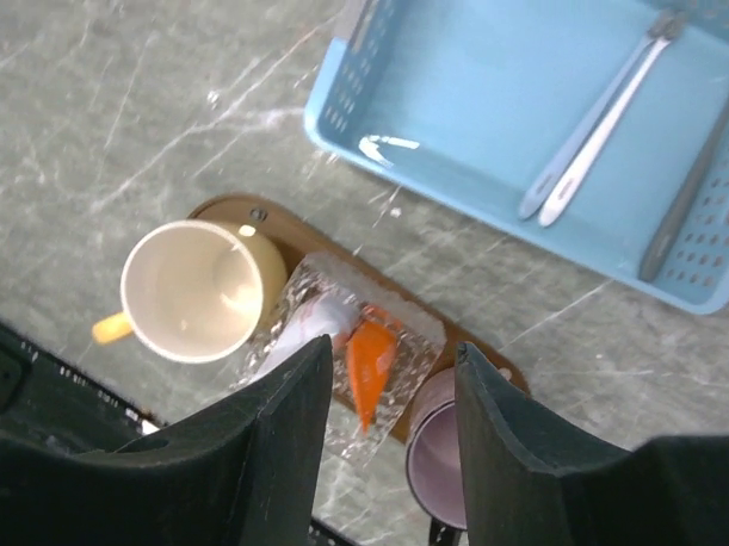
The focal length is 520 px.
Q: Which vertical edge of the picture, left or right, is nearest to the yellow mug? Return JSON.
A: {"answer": "left"}
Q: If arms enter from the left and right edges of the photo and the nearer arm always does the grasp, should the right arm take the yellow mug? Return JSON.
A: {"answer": "no"}
